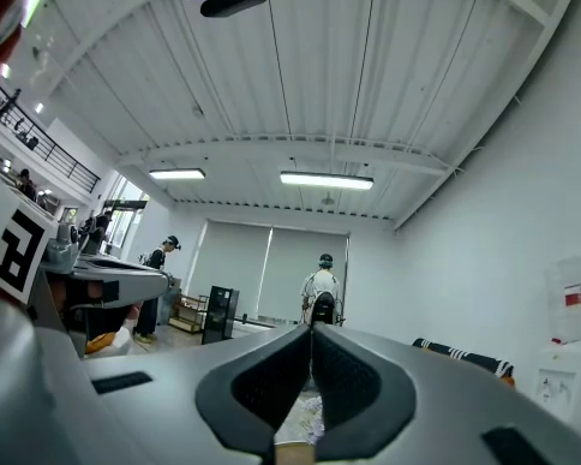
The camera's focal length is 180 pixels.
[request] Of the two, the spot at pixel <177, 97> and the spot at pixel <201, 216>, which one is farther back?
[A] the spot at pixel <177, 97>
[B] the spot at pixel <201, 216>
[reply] B
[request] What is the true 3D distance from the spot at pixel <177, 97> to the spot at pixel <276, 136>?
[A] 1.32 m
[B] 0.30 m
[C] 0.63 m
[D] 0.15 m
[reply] A
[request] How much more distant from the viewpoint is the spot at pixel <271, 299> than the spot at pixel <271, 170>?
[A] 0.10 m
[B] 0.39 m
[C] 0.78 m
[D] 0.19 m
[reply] C
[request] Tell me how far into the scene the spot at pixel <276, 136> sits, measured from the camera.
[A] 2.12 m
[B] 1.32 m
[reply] A
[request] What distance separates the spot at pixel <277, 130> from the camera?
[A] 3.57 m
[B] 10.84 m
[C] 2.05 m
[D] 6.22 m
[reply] C
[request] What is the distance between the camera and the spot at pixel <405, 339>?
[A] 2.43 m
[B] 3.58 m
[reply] A
